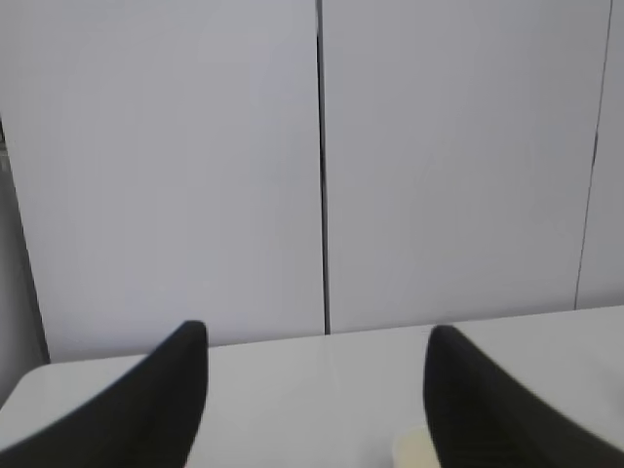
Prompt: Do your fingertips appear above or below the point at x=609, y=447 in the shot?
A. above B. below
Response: A. above

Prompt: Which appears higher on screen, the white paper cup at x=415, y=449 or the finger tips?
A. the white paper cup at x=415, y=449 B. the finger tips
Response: B. the finger tips

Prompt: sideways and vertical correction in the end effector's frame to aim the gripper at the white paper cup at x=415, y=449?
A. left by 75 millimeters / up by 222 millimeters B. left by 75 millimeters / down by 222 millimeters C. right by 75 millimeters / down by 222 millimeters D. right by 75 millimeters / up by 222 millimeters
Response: C. right by 75 millimeters / down by 222 millimeters

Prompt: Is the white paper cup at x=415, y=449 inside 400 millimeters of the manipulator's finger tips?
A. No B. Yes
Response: B. Yes

